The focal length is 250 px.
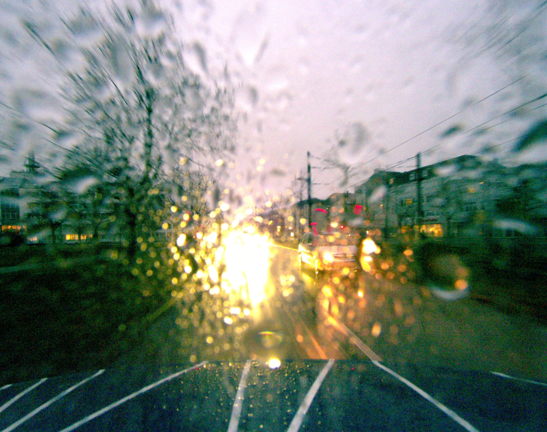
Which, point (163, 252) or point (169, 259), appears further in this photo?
point (163, 252)

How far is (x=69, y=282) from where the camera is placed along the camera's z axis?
809 centimetres

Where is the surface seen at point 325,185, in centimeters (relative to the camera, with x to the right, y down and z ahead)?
(436, -257, 2190)

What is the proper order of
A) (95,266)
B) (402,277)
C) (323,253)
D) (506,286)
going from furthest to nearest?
1. (95,266)
2. (323,253)
3. (402,277)
4. (506,286)

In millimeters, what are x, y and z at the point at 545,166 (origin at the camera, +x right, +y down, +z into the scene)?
(37844, -6720, 39148)

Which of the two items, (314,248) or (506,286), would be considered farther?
(314,248)

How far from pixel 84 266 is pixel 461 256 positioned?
20821mm

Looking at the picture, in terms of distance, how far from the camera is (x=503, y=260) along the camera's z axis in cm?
1238

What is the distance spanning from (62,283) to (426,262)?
595 inches

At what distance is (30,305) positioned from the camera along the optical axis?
207 inches

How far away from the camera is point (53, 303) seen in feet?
18.0

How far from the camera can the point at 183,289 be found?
696 centimetres

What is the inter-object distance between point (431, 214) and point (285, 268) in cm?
6053

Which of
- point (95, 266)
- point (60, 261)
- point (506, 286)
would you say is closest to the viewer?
point (506, 286)

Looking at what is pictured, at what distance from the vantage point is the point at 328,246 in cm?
976

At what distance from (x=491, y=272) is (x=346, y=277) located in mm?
4724

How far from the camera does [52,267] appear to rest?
12426 millimetres

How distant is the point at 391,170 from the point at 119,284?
2731 centimetres

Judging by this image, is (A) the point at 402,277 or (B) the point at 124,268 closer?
(A) the point at 402,277

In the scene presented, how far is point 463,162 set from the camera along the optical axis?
55.8 meters

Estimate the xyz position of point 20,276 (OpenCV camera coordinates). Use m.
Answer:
(-10.50, 2.48, 9.03)

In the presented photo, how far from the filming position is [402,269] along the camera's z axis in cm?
936

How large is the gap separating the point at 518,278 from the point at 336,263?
191 inches
